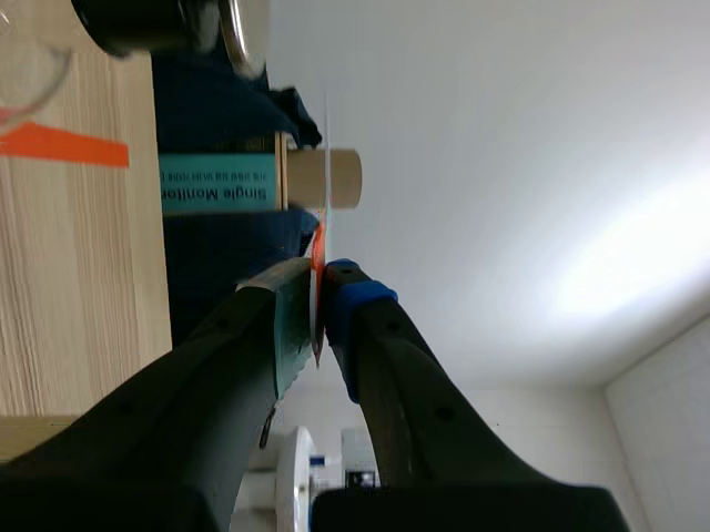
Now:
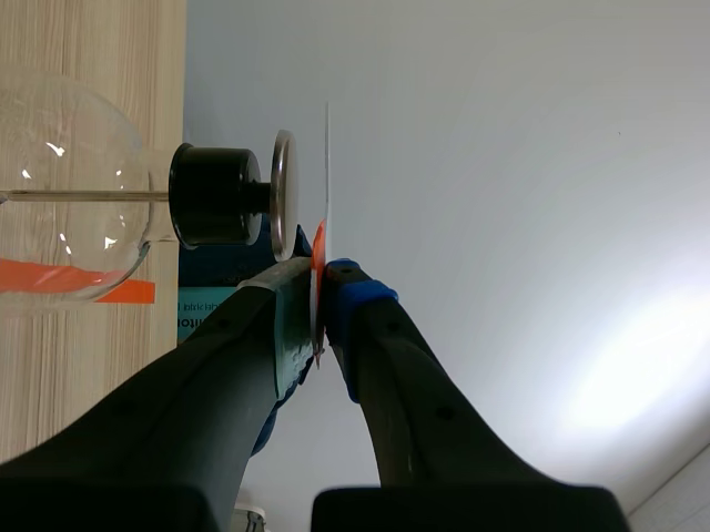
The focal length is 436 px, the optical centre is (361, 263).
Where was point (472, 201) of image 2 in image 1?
[490, 67]
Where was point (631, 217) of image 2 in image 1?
[667, 91]
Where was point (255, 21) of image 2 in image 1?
out of view
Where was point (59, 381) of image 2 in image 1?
[14, 249]
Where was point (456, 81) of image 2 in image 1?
out of view
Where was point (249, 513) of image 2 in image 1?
hidden
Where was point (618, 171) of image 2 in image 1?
[663, 32]
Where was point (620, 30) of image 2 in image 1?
out of view
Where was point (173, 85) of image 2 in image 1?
out of view
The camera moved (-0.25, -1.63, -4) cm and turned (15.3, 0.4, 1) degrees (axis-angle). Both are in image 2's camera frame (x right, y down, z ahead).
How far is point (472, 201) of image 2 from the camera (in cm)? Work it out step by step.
Match in image 1: (490, 67)
Lens distortion: small
Corrected for the turn = (490, 67) rotated by (-15.3, -0.4, -1) degrees = (475, 193)
Shift in y = 193 - 201 = -8 px, too small to triangulate
Depth by eye: about 100.4 cm
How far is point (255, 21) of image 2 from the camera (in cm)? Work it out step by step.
Match in image 1: out of view, so can't triangulate
Depth by eye: about 76.3 cm
